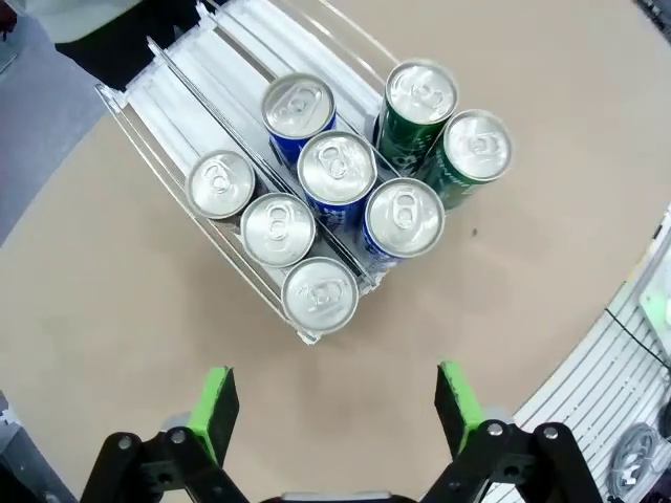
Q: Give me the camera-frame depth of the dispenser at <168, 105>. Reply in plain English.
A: The distance between the lens and the dispenser at <168, 105> is 38.4 centimeters.
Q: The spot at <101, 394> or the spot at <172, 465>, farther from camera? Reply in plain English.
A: As for the spot at <101, 394> and the spot at <172, 465>, the farther away is the spot at <101, 394>.
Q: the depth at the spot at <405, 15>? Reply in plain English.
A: The range from the camera to the spot at <405, 15> is 39.2 centimeters.
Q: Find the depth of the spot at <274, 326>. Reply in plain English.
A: In camera coordinates, the spot at <274, 326> has a depth of 37.5 centimeters.
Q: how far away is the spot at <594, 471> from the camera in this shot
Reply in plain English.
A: The spot at <594, 471> lies at roughly 48.6 centimeters from the camera.
